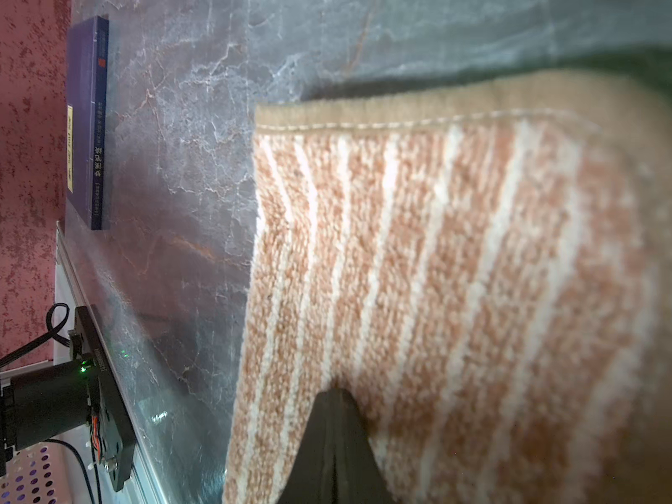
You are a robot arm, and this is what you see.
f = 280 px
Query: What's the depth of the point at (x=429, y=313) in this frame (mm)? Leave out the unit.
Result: 75
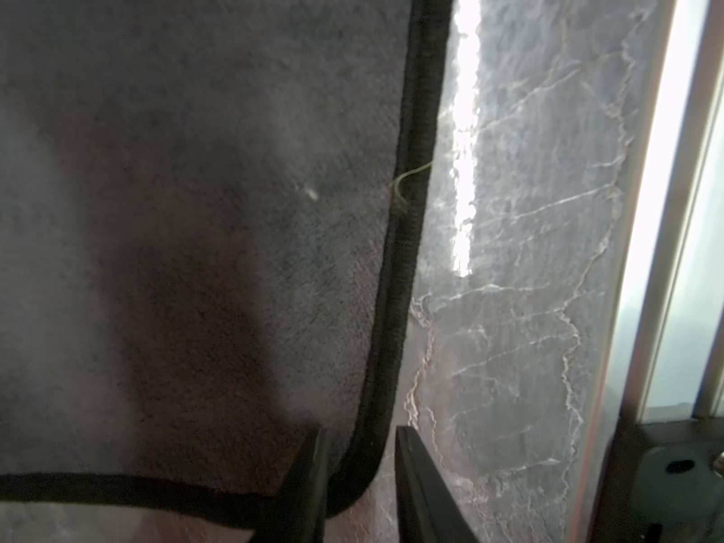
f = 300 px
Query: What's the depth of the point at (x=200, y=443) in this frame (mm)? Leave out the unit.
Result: 109
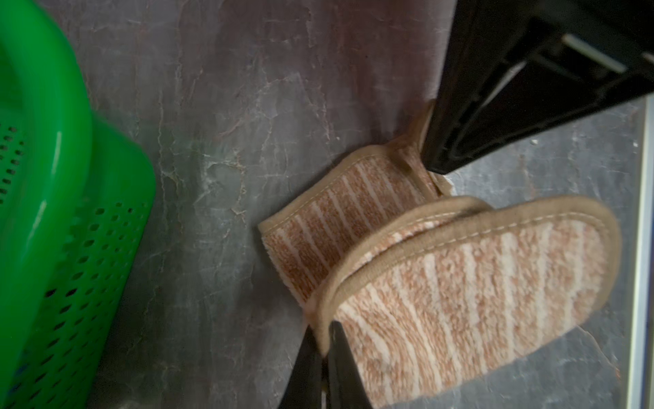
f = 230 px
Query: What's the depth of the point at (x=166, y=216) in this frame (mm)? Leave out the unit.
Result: 163
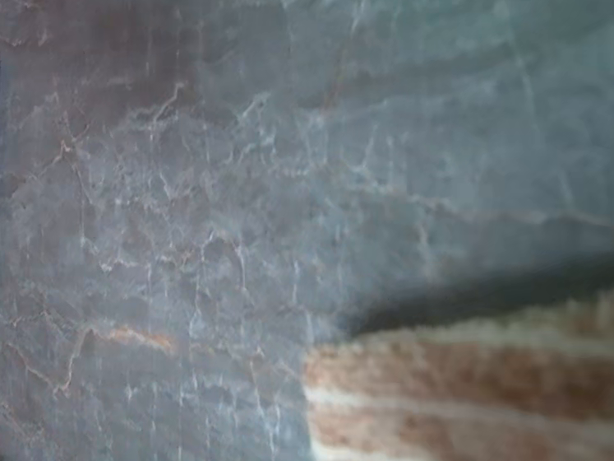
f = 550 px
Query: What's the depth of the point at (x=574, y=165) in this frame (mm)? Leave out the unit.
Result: 129
